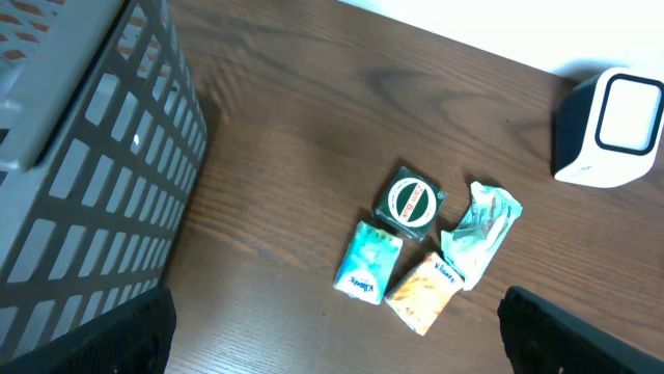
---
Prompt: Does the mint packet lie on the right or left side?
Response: right

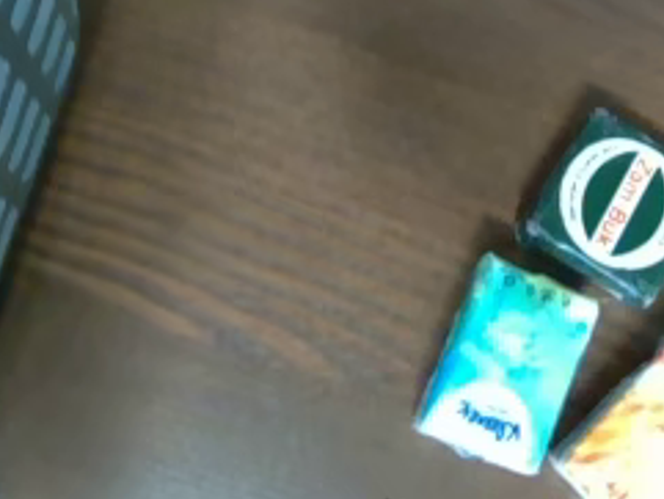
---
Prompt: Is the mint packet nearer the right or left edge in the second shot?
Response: right

